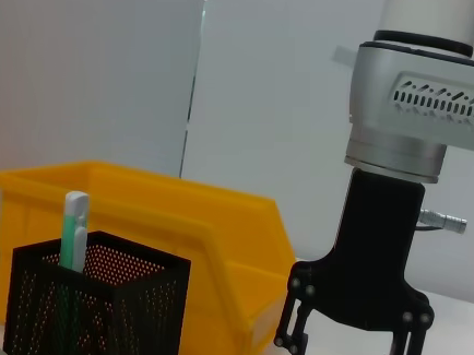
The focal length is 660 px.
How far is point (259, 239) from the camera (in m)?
0.551
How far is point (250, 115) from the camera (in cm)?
87.1
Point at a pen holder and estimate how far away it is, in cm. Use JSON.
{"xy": [94, 334], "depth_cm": 33.0}
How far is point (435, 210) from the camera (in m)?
0.795
